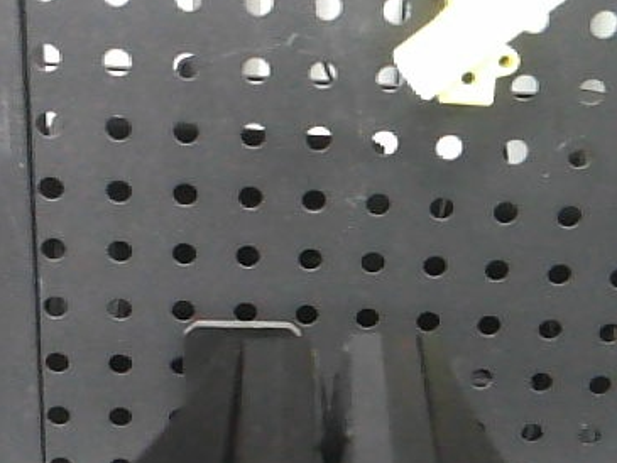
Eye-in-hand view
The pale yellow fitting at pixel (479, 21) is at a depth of 15 centimeters.
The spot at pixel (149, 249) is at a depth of 20 centimeters.
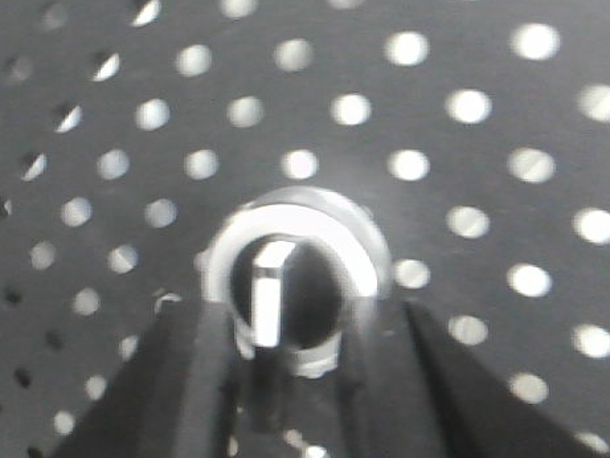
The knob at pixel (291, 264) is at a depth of 13 centimeters.
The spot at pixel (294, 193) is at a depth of 14 centimeters.
